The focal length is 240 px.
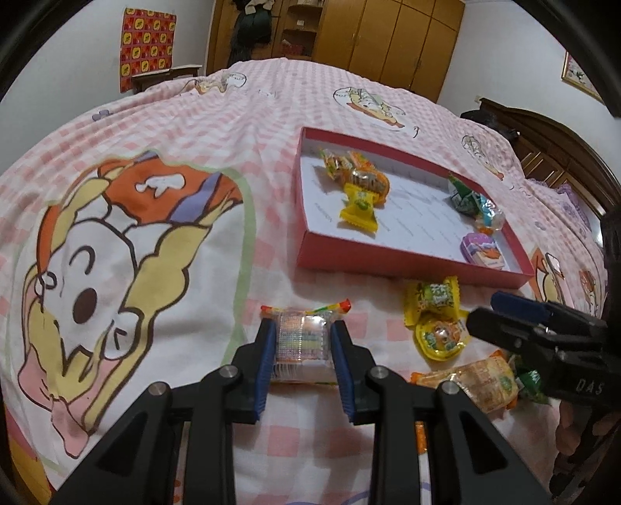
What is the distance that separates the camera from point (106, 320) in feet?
0.331

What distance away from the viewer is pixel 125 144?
191 mm

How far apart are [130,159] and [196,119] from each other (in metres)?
0.172

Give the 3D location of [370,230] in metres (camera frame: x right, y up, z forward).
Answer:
(0.056, 0.028, 0.183)

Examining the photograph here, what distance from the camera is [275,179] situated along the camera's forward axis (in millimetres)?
205

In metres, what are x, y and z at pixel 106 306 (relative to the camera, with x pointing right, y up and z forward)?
(-0.115, -0.024, 0.105)

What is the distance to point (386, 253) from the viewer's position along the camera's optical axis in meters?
0.138

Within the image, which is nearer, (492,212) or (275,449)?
(275,449)

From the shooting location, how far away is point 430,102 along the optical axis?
2.461ft

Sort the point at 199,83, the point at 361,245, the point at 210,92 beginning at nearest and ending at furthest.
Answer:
1. the point at 361,245
2. the point at 210,92
3. the point at 199,83

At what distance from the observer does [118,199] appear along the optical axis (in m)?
0.137

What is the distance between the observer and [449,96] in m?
1.840

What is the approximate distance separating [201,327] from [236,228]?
67 mm

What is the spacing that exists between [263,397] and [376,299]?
0.105 m

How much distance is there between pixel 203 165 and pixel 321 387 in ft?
0.688

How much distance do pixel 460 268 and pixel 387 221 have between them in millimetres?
78

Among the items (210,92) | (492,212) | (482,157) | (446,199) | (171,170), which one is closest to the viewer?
(171,170)

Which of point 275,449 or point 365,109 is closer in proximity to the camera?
point 275,449

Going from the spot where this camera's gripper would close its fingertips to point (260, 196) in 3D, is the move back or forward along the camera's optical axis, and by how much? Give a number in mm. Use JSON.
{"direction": "forward", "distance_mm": 39}

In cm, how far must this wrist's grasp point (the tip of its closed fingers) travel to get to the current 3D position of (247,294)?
3.5

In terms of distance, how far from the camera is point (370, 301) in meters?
0.151

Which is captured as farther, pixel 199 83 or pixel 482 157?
pixel 482 157

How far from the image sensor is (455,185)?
24.1 centimetres

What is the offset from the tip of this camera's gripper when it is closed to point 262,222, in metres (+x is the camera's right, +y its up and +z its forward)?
(-0.026, 0.065, 0.030)

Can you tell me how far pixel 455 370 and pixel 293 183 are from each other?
0.624 feet

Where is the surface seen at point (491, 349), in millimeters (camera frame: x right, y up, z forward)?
(158, -70, 140)

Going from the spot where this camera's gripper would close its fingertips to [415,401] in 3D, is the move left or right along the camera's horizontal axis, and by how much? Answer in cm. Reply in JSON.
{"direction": "right", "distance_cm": 3.8}
